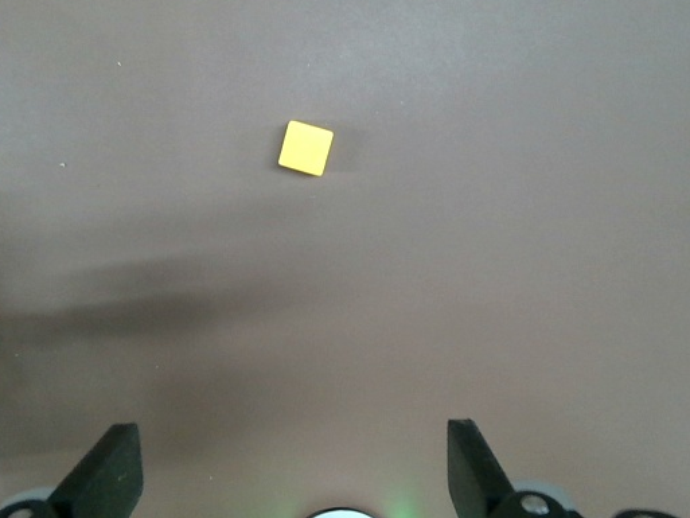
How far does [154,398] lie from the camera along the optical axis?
689 millimetres

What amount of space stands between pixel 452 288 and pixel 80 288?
471 millimetres

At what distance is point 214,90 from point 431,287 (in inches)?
14.01

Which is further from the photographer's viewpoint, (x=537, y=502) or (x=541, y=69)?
(x=541, y=69)

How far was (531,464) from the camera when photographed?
2.446 feet

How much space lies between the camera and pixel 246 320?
0.667 meters

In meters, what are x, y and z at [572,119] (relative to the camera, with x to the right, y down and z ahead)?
(0.271, -0.167, 0.621)

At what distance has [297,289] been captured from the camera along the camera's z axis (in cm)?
65.9

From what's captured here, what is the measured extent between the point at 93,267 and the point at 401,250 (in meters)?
0.384

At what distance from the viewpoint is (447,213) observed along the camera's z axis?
643 mm

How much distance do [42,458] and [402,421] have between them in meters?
0.496

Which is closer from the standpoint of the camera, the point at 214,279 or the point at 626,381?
the point at 214,279

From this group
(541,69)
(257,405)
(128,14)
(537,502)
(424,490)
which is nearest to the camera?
(537,502)

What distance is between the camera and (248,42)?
0.578 m

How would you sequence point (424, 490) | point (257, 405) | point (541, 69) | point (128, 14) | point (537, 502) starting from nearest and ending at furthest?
point (537, 502) < point (128, 14) < point (541, 69) < point (257, 405) < point (424, 490)

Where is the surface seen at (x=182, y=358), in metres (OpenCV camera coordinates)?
(-0.212, 0.129, 0.676)

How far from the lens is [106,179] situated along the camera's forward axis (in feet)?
2.002

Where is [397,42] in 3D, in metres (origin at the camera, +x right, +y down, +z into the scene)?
(0.060, -0.248, 0.587)

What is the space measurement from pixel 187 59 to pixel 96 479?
1.808ft

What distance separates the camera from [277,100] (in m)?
0.597

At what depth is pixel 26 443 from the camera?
2.287 ft

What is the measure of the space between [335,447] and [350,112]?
44.6cm

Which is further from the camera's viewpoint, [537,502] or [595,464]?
[595,464]
